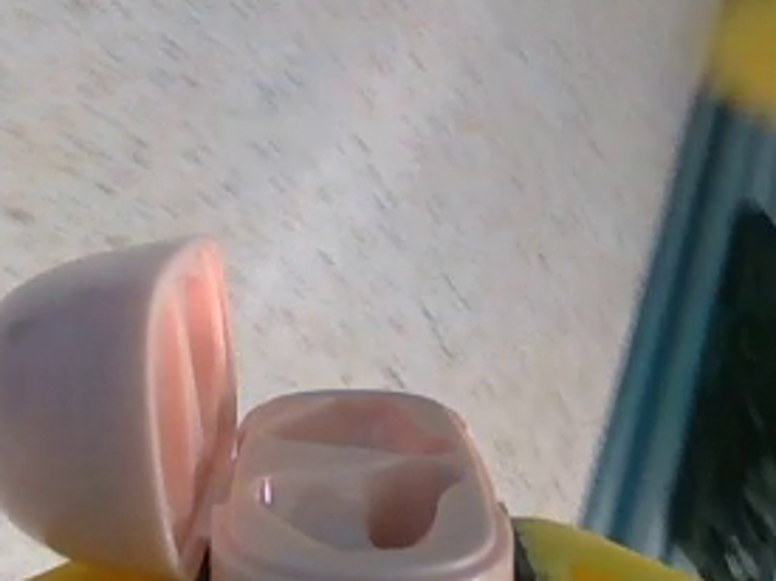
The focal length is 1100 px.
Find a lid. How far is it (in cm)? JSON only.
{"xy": [100, 384], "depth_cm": 6.6}
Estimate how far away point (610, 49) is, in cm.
51.1
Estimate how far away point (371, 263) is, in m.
0.356
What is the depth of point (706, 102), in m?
0.573
